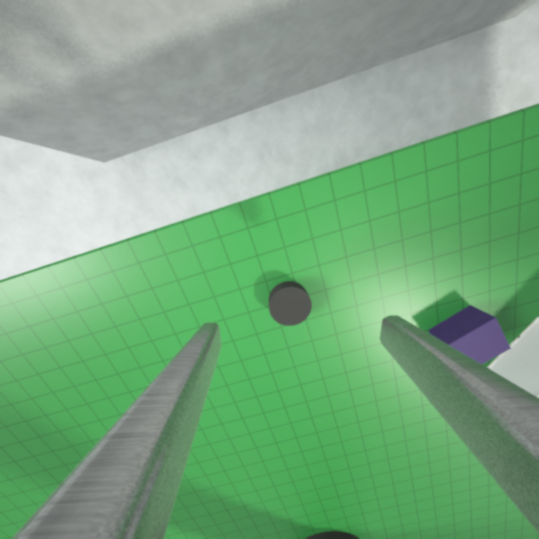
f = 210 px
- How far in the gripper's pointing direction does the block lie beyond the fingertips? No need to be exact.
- 5 centimeters
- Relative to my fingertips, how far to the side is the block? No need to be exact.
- right 13 centimeters
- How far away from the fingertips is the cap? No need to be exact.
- 5 centimeters
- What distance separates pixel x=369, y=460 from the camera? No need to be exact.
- 22 centimeters
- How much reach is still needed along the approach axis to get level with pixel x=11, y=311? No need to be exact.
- 6 centimeters
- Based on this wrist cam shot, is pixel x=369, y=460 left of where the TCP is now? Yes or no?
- no
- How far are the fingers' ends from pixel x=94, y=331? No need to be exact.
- 17 centimeters
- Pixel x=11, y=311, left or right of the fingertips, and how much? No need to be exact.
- left 21 centimeters
